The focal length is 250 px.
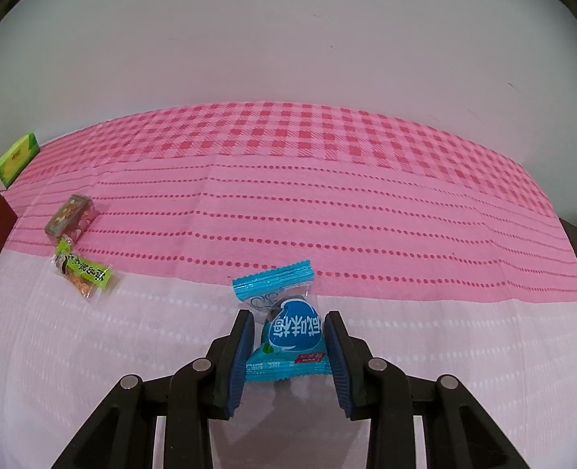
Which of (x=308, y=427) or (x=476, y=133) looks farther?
(x=476, y=133)

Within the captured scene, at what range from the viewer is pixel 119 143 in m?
0.26

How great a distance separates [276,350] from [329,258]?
7.1 cm

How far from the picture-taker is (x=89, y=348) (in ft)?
0.34

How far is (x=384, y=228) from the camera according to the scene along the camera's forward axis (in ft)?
0.55

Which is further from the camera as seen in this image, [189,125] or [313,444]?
[189,125]

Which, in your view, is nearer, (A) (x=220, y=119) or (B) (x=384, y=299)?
(B) (x=384, y=299)

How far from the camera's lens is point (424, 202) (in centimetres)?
18.8

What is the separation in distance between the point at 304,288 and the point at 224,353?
0.05 m

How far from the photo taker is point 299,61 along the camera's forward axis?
0.27 metres

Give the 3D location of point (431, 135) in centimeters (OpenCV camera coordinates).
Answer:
(19.0, -13.7, 27.4)

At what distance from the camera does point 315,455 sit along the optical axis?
0.08 metres

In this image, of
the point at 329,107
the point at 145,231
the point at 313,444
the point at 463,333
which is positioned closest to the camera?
the point at 313,444

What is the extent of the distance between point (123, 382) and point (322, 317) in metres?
0.10

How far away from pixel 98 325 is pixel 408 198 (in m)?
0.25

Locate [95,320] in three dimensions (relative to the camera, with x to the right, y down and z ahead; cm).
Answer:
(-12.6, 5.2, 11.7)

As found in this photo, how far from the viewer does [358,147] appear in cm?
23.6

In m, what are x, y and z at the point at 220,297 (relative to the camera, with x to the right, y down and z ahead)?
(-0.038, 0.035, 0.133)

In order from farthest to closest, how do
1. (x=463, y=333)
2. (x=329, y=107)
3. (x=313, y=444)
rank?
(x=329, y=107)
(x=463, y=333)
(x=313, y=444)

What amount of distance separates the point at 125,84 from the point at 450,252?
490 millimetres

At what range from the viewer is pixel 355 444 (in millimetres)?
83

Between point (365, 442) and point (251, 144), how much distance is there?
0.25 m

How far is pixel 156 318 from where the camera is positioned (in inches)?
4.80
